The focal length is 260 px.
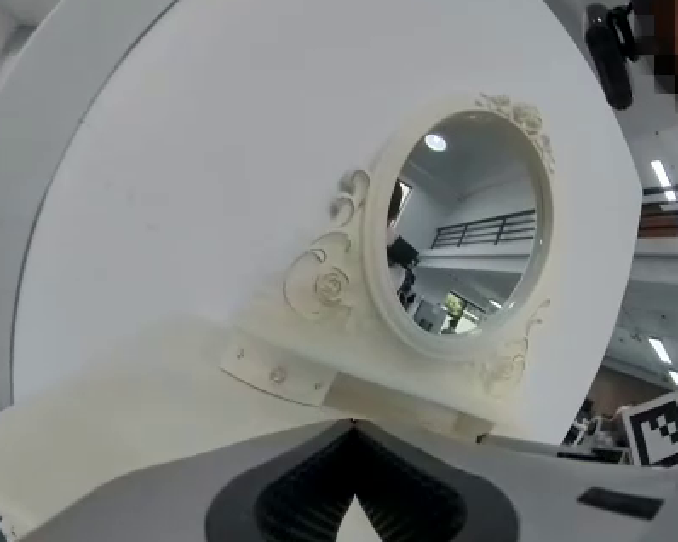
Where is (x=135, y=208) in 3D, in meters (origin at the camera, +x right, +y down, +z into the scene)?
(-0.436, -0.138, 0.474)

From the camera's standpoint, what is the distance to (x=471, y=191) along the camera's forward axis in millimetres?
572

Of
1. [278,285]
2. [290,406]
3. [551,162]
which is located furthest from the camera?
[551,162]

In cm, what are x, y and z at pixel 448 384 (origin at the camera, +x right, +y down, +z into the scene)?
(25.8, 26.7, 54.0)

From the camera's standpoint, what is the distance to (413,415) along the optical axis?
0.49 m

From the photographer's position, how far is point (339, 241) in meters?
0.49

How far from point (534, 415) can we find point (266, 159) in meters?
1.03

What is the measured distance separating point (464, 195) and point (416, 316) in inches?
12.39

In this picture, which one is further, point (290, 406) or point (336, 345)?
point (336, 345)

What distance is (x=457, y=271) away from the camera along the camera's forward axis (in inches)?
22.34

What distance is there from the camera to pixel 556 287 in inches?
22.88

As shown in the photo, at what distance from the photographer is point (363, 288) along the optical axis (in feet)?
1.63

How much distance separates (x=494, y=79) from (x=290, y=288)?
0.77 meters

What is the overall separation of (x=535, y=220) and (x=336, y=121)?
583 millimetres

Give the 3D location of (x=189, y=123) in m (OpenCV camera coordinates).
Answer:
(-0.324, -0.322, 0.484)

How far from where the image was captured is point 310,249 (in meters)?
0.48

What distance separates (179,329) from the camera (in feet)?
1.60

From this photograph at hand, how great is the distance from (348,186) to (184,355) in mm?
413

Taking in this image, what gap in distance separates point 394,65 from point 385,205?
375 mm

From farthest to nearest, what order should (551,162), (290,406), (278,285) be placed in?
(551,162) → (278,285) → (290,406)

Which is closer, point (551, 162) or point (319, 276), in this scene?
point (319, 276)

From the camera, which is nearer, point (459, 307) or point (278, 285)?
point (278, 285)

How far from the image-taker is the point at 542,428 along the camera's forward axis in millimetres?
630
